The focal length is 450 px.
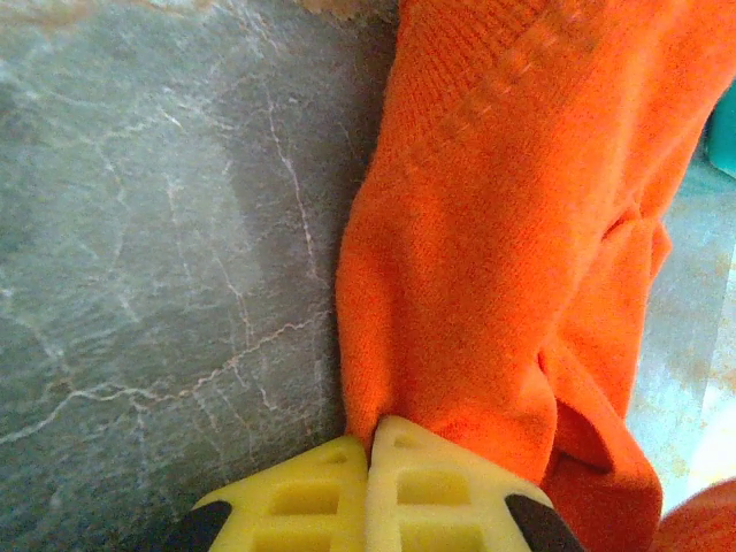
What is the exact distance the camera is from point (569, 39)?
0.207 feet

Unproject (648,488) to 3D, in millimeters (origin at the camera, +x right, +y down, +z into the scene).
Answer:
(83, 62, 131)

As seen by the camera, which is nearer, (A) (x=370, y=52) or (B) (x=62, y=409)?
(B) (x=62, y=409)

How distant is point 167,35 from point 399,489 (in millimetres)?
71

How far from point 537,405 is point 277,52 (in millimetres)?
86

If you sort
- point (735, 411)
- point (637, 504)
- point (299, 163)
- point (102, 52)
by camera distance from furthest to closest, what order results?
point (735, 411)
point (637, 504)
point (299, 163)
point (102, 52)

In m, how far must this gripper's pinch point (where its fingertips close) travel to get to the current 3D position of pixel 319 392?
0.017

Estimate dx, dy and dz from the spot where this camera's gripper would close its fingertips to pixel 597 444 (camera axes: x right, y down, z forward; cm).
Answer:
(6.5, 1.3, 3.3)

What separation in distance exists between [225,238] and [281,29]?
0.033m

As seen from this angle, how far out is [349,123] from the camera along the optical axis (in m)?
0.082

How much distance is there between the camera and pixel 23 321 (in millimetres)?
52

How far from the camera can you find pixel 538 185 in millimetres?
69

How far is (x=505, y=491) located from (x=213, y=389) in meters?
0.046

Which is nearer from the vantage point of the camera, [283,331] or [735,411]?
[283,331]

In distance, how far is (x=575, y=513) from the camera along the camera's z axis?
0.137 meters

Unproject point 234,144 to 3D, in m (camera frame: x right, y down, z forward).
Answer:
(-0.019, -0.020, 0.067)

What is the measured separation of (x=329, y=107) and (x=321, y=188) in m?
0.014

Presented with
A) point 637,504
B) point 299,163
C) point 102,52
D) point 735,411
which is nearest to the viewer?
point 102,52

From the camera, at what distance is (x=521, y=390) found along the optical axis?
0.279 ft

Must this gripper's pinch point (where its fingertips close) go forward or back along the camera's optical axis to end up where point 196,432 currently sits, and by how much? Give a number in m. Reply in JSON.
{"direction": "back", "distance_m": 0.023}

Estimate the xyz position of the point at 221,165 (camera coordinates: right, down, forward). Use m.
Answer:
(-0.021, -0.016, 0.066)

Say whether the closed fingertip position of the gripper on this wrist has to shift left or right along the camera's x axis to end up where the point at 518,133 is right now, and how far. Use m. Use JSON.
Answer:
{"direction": "right", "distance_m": 0.022}

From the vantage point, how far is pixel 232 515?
0.060m

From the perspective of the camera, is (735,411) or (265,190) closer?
(265,190)

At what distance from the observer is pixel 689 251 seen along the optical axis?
320 millimetres

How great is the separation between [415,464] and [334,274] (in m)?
0.036

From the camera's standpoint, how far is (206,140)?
0.064 metres
